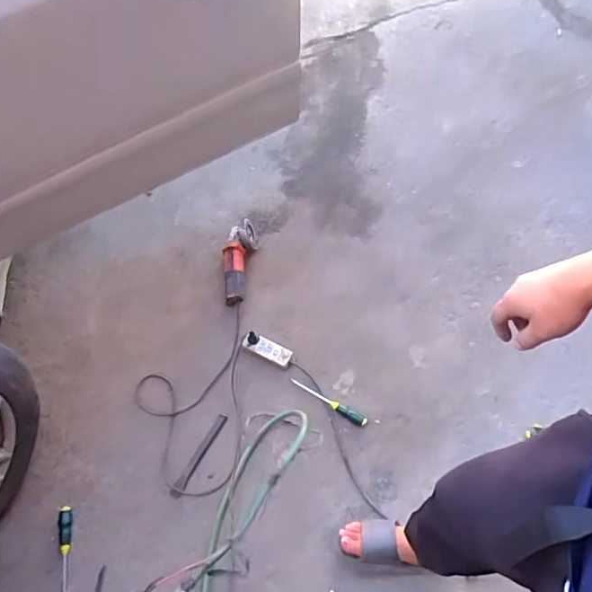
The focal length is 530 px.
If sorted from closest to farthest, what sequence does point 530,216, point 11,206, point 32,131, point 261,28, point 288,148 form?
point 261,28, point 32,131, point 11,206, point 530,216, point 288,148

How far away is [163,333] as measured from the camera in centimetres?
159.4

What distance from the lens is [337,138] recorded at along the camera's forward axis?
6.781 ft

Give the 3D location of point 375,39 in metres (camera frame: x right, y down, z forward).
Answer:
(0.396, -1.272, 2.576)

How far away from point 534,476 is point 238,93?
3.954 feet

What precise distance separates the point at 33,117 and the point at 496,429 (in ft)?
4.963

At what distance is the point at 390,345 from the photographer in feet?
5.099

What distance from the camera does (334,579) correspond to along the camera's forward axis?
125.7 centimetres

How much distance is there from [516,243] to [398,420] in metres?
0.768

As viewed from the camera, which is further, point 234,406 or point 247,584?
point 234,406

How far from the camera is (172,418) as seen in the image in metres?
1.483

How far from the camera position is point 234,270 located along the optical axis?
1692 millimetres

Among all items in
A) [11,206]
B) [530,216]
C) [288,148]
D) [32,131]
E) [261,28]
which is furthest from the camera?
[288,148]

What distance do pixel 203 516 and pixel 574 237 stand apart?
1.458 metres

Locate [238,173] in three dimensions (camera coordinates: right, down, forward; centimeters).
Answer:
(-21.4, -45.7, 196.2)

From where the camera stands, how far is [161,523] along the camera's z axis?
4.459 ft

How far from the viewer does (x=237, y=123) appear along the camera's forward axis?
5.056 feet

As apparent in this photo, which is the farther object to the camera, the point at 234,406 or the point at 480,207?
the point at 480,207

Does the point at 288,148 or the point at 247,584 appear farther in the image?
the point at 288,148

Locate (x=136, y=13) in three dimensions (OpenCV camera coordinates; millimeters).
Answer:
(-354, -625, 1162)

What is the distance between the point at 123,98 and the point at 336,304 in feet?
2.756

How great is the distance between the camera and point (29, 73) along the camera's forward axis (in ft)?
4.285

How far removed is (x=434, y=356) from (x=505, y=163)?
883mm
